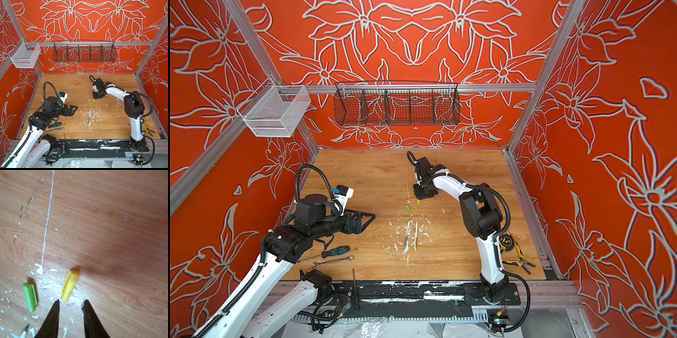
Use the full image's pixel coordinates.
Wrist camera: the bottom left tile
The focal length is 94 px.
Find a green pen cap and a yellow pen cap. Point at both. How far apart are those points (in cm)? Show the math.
Green pen cap: pixel (30, 297), depth ≈ 13.8 cm
Yellow pen cap: pixel (70, 286), depth ≈ 12.0 cm
Gap across the image ≈ 6.2 cm
Depth gap = 13.8 − 12.0 = 1.8 cm
Distance = √(gap across the image² + depth gap²) = √(6.2² + 1.8²) = 6.5 cm
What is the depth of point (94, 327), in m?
0.061
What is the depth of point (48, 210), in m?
0.122
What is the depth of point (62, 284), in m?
0.135
